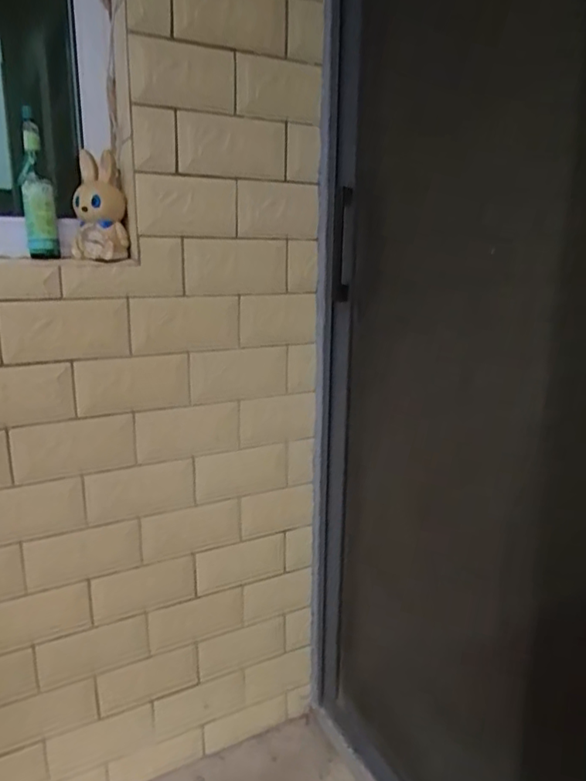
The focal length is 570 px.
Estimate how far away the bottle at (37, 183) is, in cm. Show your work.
Edges: (23, 106), (46, 258)
Actual span ≈ 25.3 cm
Span in pixels = √((46 − 23)² + (258 − 106)²) = 154 px
Distance = focal length × actual span ÷ span in pixels = 570 × 25.3 ÷ 154 = 93.6 cm
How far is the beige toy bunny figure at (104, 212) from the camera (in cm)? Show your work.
Edges: (106, 149), (104, 261)
Actual span ≈ 18.9 cm
Span in pixels = √((106 − 104)² + (261 − 149)²) = 112 px
Distance = focal length × actual span ÷ span in pixels = 570 × 18.9 ÷ 112 = 96.2 cm
